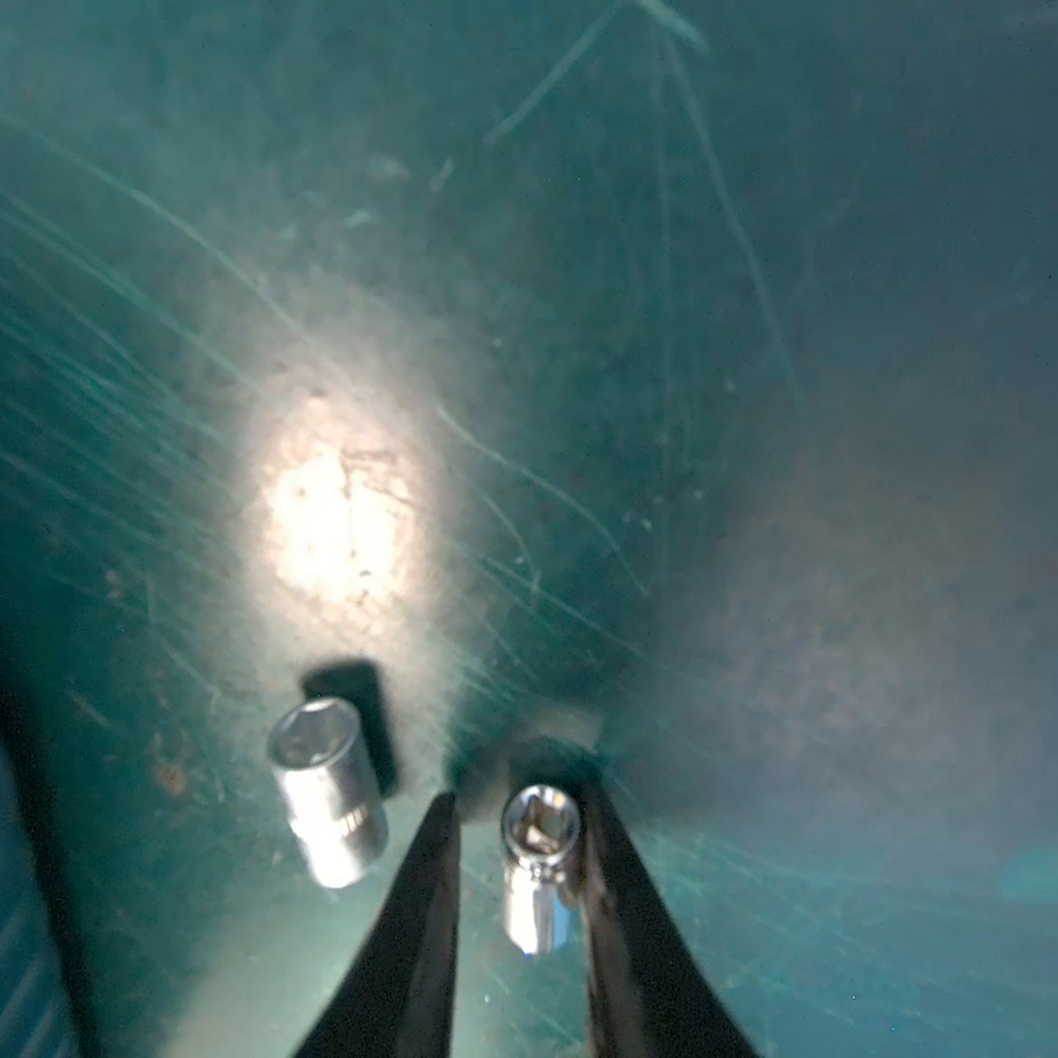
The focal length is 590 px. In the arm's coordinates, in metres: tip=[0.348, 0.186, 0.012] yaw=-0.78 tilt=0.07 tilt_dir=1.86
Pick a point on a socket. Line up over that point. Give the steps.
Socket: at (540, 868)
Going straight down, the gripper lands at: (509, 852)
Offset right in the picture ≈ 0.005 m
Offset up in the picture ≈ 0.008 m, ignoring height (the point only appears below the landing spot because of the viewpoint)
Picture right, in the arm's axes = (cos(yaw), sin(yaw)) = (cos(-0.78), sin(-0.78)) = (0.711, -0.703)
Picture up, in the arm's axes = (-sin(yaw), cos(yaw)) = (0.703, 0.711)
Move = offset right × picture right + offset up × picture up = 0.005 × (0.711, -0.703) + 0.008 × (0.703, 0.711) = (0.009, 0.002) m
Target = tip + move = (0.348, 0.186) + (0.009, 0.002) = (0.357, 0.188) m
Distance to move = √(0.009² + 0.002²) = 0.009 m
Lined up before the move (within 0.02 m)? 0.009 < 0.02, so yes
